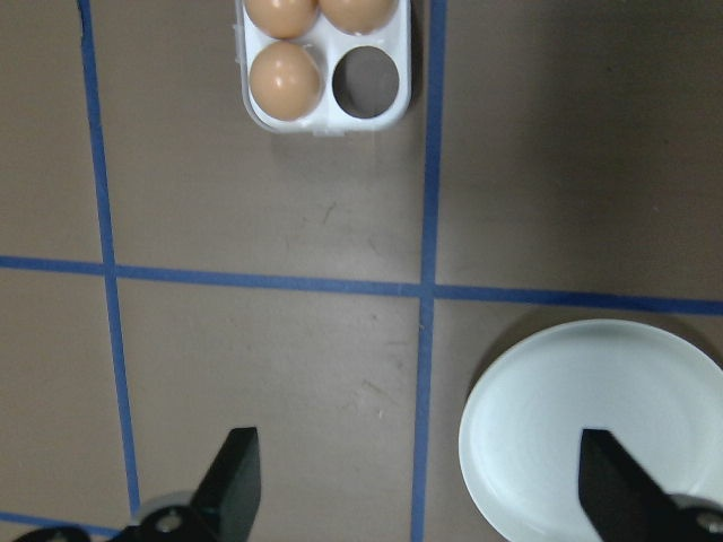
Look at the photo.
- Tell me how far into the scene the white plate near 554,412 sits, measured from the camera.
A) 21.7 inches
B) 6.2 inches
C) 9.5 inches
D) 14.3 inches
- D)
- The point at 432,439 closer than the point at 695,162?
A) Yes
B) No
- B)
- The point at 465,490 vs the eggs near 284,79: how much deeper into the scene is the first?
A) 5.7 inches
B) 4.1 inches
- B)
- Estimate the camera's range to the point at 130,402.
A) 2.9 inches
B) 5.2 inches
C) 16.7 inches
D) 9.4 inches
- C)
